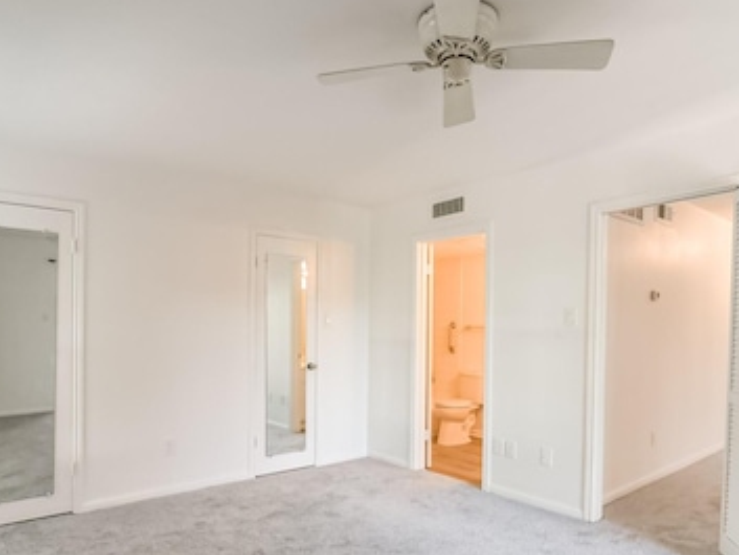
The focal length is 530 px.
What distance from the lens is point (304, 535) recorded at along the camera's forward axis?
311cm

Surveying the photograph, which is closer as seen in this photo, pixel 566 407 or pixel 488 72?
pixel 488 72

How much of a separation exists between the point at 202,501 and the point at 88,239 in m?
2.02

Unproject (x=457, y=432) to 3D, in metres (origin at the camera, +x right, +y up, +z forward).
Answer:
(0.94, -1.71, 5.69)

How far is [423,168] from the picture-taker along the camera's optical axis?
4016 mm

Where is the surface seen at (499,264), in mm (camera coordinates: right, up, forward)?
(991, 73, 4177)

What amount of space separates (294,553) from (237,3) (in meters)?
2.68

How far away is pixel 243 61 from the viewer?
7.72ft

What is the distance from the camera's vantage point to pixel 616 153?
356 centimetres

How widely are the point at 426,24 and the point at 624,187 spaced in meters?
2.12

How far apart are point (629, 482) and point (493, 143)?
280 cm

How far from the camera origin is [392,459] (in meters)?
4.85

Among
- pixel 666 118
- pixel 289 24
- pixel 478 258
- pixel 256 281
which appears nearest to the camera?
pixel 289 24

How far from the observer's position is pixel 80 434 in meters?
3.43

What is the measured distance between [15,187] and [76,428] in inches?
64.3

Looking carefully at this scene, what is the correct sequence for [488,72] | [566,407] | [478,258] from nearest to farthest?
[488,72] → [566,407] → [478,258]

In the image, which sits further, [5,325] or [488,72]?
[5,325]

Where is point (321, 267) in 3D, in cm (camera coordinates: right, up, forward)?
(-46, 7, 487)

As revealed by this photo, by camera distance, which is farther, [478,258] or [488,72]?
[478,258]

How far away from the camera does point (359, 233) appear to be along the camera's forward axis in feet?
17.2

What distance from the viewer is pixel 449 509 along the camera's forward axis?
3631 mm

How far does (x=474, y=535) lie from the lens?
319 centimetres

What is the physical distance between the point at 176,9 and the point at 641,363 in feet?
13.0
